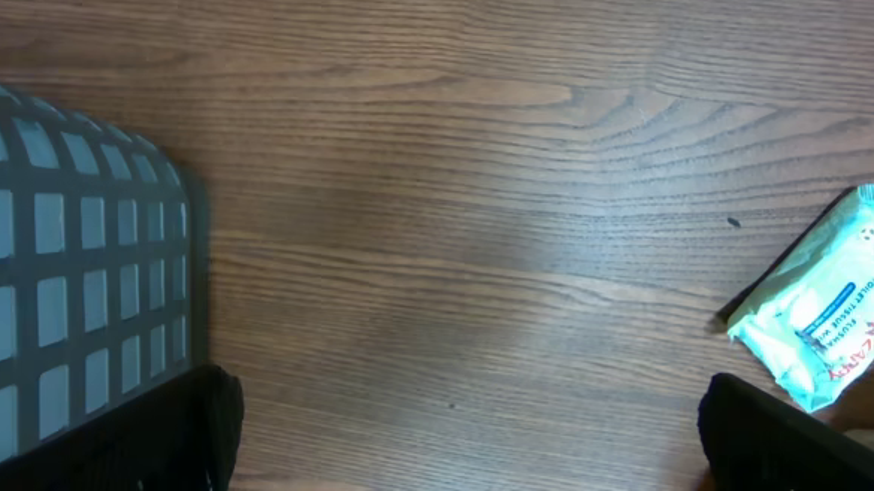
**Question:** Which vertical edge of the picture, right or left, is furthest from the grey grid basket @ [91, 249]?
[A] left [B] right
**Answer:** B

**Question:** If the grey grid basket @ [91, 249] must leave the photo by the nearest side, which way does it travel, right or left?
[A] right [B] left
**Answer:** B

